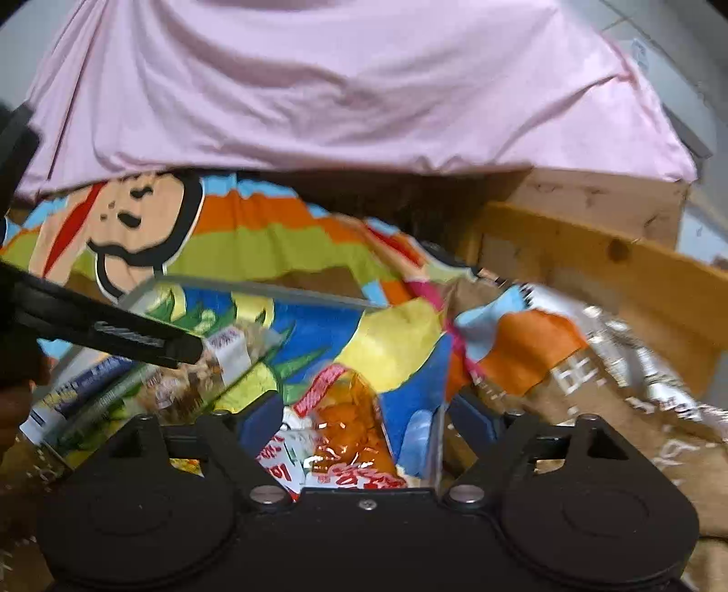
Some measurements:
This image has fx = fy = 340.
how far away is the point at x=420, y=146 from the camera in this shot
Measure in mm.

Approximately 476 mm.

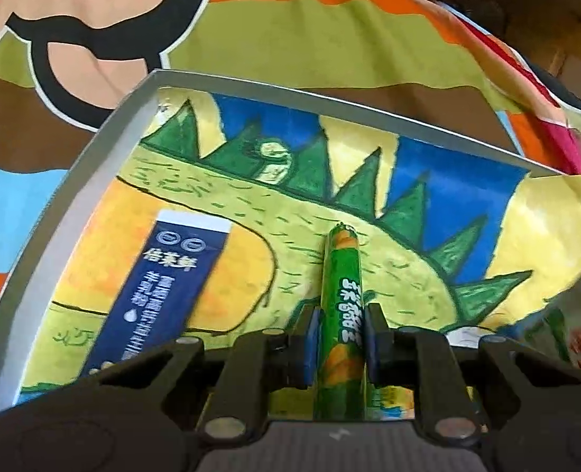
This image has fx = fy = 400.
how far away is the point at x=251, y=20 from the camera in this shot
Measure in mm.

Approximately 266 mm.

